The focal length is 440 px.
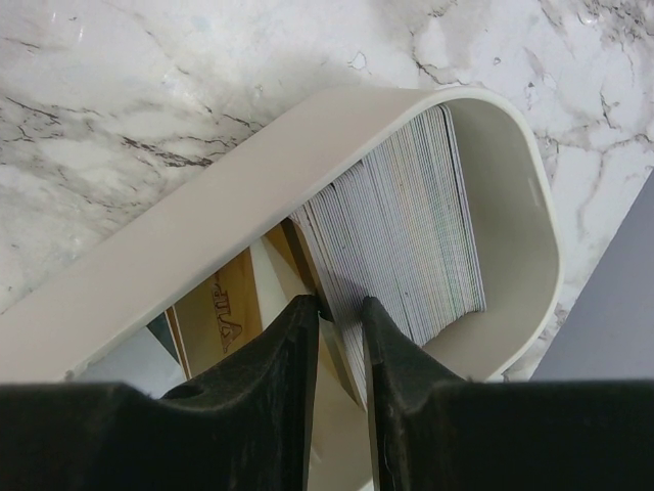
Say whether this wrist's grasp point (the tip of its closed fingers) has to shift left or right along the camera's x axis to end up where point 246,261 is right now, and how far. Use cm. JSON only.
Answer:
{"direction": "left", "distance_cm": 3.3}

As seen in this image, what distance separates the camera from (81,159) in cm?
15.3

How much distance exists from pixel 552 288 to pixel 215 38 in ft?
0.486

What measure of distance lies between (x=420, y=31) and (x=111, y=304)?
156 millimetres

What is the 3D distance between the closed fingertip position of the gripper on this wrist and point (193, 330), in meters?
0.052

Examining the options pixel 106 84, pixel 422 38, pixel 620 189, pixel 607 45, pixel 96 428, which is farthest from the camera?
pixel 620 189

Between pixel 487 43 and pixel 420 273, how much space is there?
11.8cm

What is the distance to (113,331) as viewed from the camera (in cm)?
10.3

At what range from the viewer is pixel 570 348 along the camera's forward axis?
0.306 metres

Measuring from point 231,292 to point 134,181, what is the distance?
5.2cm

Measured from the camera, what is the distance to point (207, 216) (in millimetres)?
129

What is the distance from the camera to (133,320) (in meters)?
0.102

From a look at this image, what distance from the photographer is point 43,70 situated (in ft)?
0.463

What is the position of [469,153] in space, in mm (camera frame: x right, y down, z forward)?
(50, -32, 153)

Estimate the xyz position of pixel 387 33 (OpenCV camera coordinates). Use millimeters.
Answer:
(25, -86, 179)

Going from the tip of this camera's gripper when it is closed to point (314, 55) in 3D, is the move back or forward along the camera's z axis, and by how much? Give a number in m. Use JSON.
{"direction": "forward", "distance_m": 0.021}

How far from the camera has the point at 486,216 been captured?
0.533ft

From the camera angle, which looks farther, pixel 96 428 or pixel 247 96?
pixel 247 96

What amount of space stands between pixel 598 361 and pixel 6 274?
335 millimetres

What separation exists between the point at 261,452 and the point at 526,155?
0.117 metres

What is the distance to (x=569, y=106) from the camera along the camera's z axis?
0.230m

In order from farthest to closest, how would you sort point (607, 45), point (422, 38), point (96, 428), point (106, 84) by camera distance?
point (607, 45) > point (422, 38) > point (106, 84) > point (96, 428)

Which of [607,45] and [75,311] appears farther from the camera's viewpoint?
[607,45]

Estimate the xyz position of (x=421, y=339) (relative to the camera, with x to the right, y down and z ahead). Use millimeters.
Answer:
(35, 35, 163)

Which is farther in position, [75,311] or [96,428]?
[75,311]

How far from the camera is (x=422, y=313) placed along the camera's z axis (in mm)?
160

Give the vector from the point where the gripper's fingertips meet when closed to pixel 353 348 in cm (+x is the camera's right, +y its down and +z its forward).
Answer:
(0.5, 1.6, 0.4)
